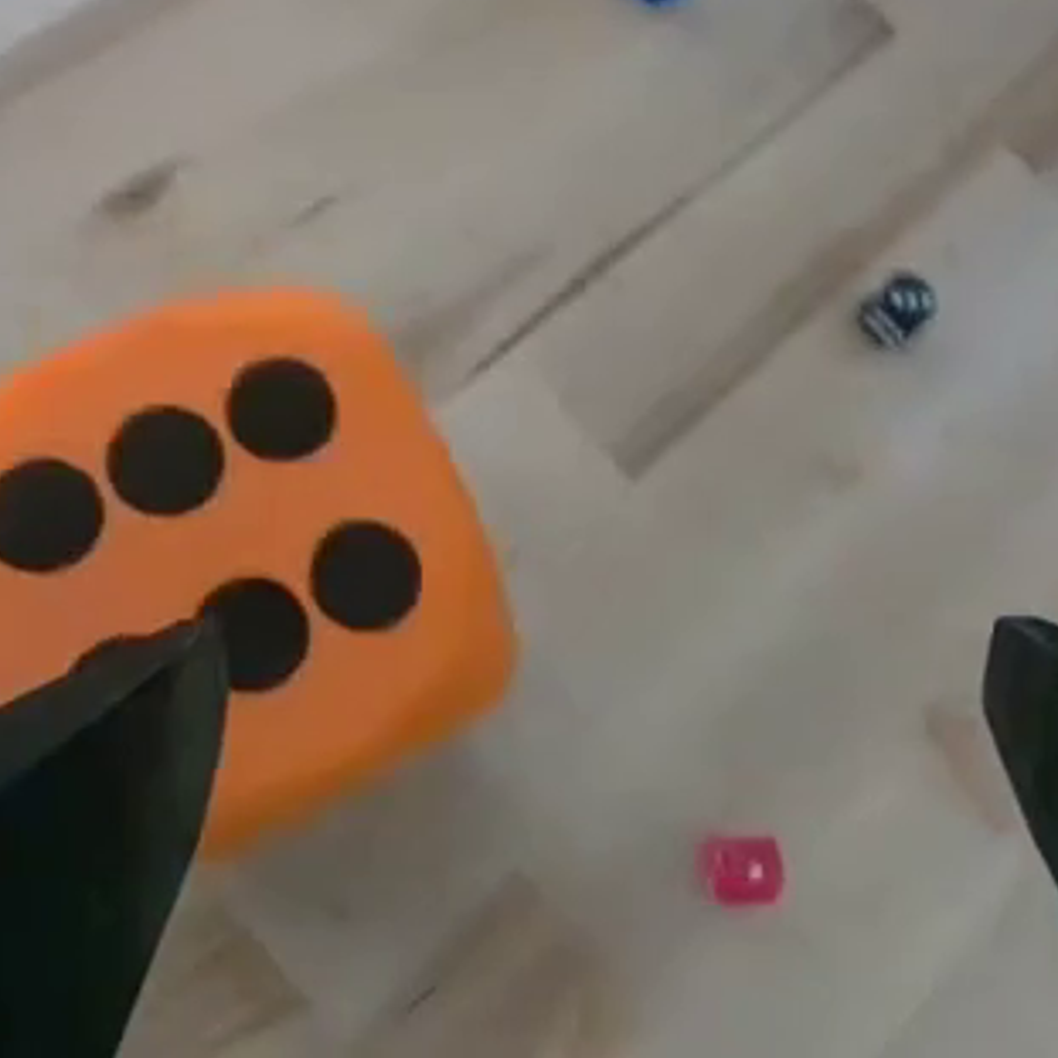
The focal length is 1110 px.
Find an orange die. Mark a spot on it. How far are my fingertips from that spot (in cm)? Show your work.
Where the fingertips would meet: pixel (615, 658), depth: about 11.0 cm
Orange die: pixel (199, 471), depth: about 16.4 cm
Forward = object depth - fingertip depth = 16.4 - 11.0 = 5.4 cm
Right of the fingertips: about -5.7 cm
Down from the fingertips: about -1.8 cm
Distance = sqrt(forward^2 + right^2 + down^2) = sqrt(5.4^2 + (-5.7)^2 + (-1.8)^2) = 8.1 cm
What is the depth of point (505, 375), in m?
0.264
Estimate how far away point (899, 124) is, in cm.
30.7
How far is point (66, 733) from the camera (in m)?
0.078
